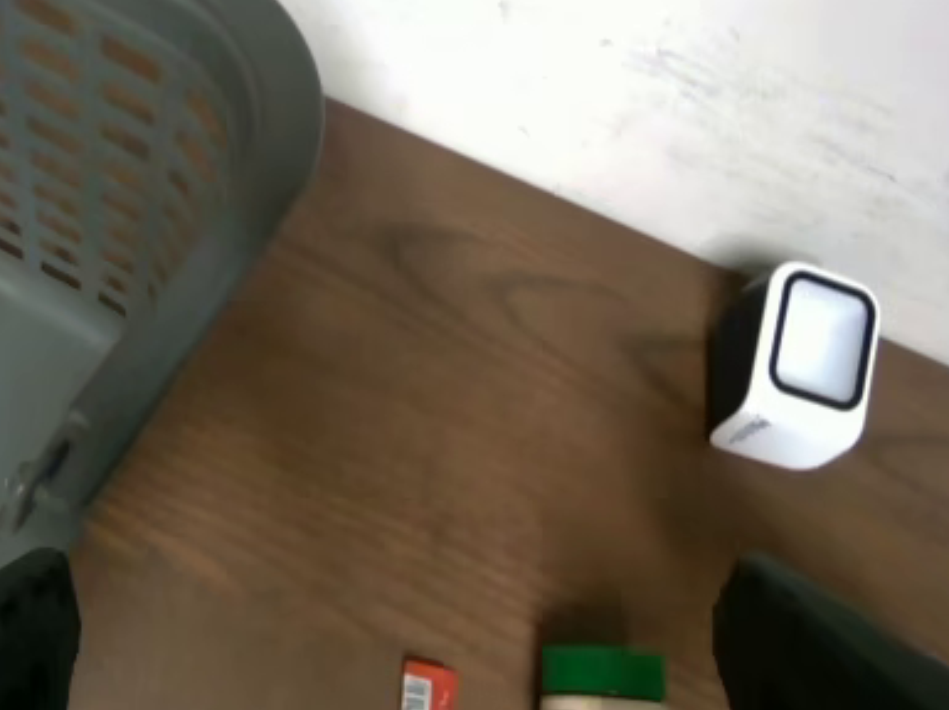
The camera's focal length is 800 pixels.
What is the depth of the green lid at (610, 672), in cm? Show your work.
Actual size ≈ 6.5 cm
Endpoints: (544, 668), (664, 676)
Size in pixels = √((664 − 544)² + (676 − 668)²) = 120 px
Distance from the camera = focal length × actual size / size in pixels = 800 × 6.5 / 120 = 43.3 cm
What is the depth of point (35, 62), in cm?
32.6
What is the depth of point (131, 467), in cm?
45.4
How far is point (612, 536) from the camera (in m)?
0.515
